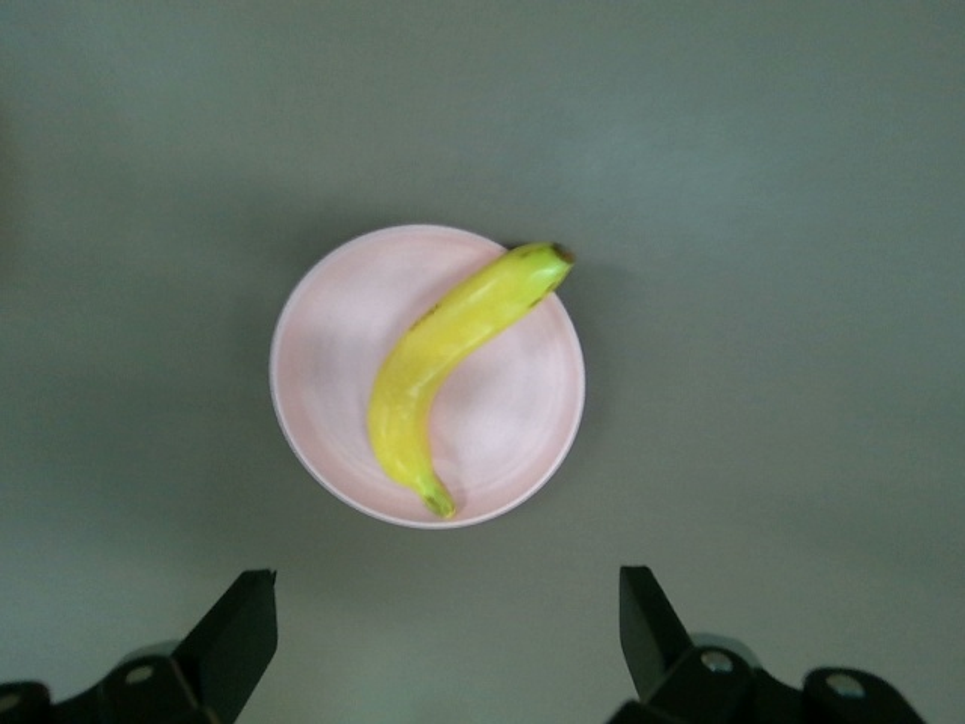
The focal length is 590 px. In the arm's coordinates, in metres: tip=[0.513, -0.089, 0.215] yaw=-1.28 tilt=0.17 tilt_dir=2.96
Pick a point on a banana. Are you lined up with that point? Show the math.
Banana: pixel (445, 347)
Going straight down, the gripper lands at: (491, 370)
Gap right in the picture ≈ -0.024 m
Gap up in the picture ≈ 0.023 m
Picture right, in the arm's axes = (cos(yaw), sin(yaw)) = (cos(-1.28), sin(-1.28)) = (0.287, -0.958)
Picture up, in the arm's axes = (-sin(yaw), cos(yaw)) = (0.958, 0.287)
Move = gap right · picture right + gap up · picture up = -0.024 · (0.287, -0.958) + 0.023 · (0.958, 0.287) = (0.015, 0.030) m
Target = tip + move = (0.513, -0.089) + (0.015, 0.030) = (0.528, -0.059) m
Length of the move = √(0.015² + 0.030²) = 0.034 m
Lined up (within 0.02 m)? 0.034 ≥ 0.02, so no
